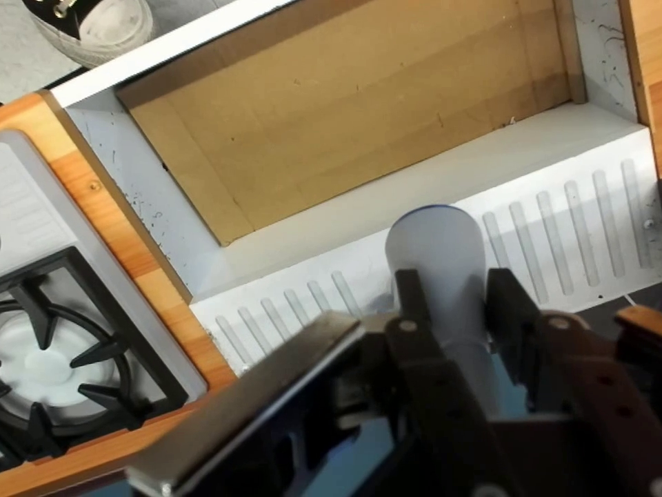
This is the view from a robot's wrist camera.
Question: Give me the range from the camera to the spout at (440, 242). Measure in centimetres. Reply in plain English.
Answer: The spout at (440, 242) sits 17.4 cm from the camera.

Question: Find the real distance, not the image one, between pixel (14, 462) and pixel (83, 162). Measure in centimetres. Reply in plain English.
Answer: Pixel (83, 162) lies at a distance from pixel (14, 462) of about 25.7 cm.

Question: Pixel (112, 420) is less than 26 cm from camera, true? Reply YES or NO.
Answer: NO

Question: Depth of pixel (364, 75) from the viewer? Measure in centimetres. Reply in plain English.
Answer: Pixel (364, 75) appears at a camera distance of 38.5 cm.

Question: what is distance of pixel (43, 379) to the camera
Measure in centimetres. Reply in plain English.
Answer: The distance between the lens and pixel (43, 379) is 37.9 cm.

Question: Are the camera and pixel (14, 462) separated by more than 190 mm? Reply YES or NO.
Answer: YES

